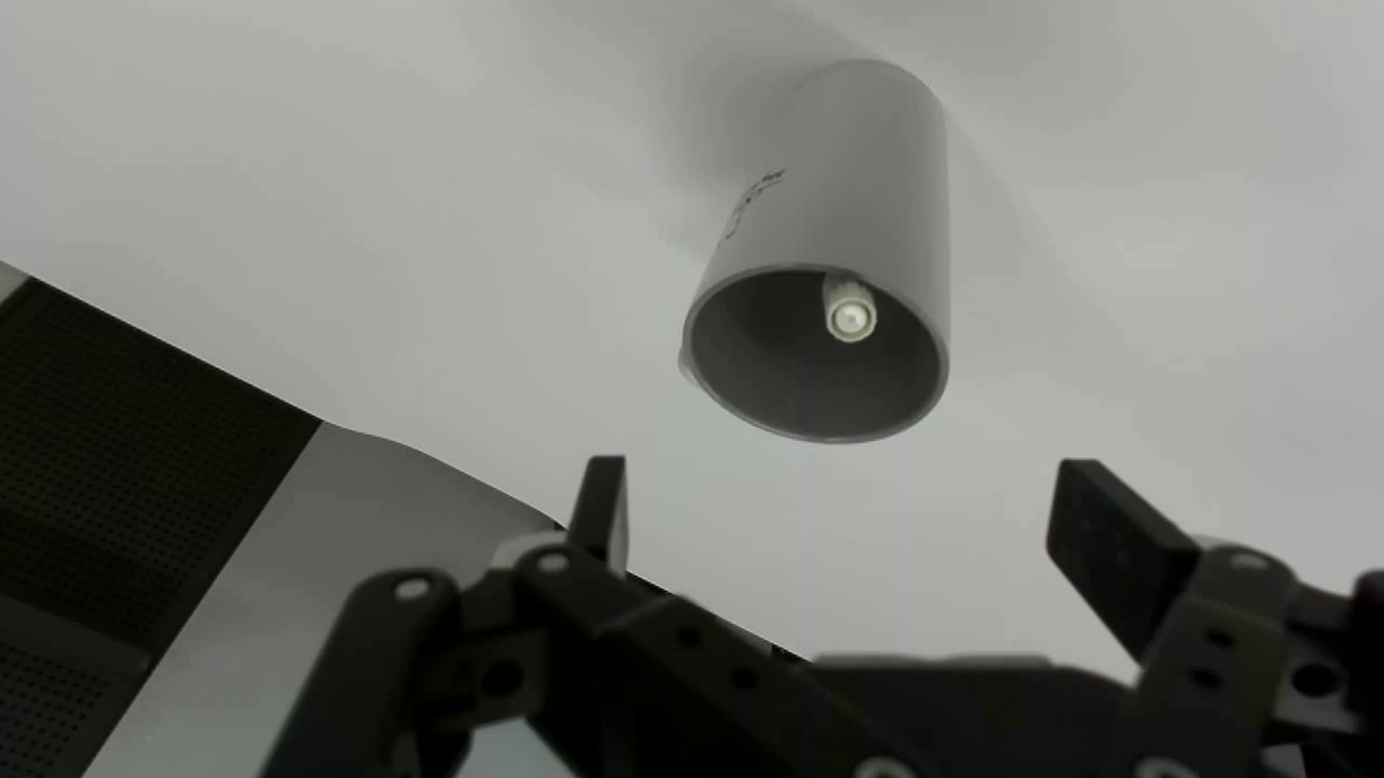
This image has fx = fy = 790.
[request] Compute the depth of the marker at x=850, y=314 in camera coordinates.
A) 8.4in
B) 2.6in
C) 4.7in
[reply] A) 8.4in
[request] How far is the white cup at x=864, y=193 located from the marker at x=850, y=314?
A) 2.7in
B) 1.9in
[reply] B) 1.9in
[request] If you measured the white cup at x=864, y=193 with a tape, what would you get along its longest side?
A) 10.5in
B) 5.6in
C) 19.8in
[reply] B) 5.6in
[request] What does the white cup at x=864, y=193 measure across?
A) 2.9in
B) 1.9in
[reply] A) 2.9in
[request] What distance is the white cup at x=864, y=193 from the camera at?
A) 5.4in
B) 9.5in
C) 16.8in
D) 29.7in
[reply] B) 9.5in
